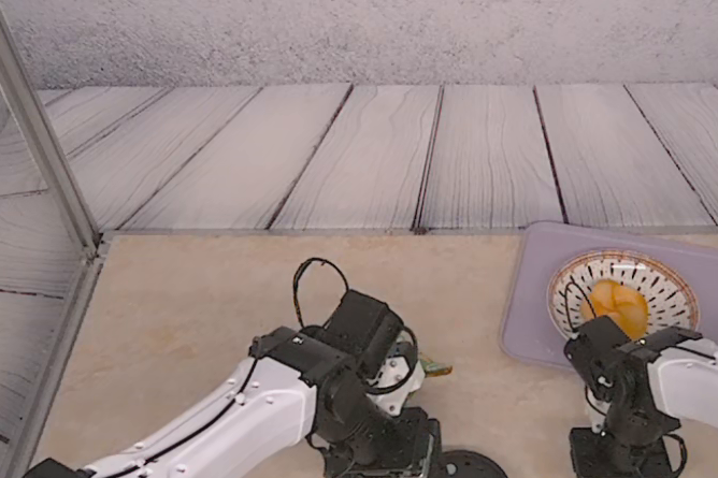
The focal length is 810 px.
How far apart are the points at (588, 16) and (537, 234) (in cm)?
34.4
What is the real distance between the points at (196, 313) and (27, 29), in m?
0.422
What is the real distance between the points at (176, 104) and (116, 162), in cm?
14.8
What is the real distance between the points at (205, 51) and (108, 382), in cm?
45.4
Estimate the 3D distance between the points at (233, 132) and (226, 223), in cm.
18.1
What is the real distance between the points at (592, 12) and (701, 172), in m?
0.322
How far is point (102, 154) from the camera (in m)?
1.160
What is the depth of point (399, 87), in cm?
108.3
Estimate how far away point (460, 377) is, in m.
1.069
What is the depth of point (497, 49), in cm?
104.2
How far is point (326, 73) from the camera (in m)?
1.067
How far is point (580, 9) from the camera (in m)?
0.997
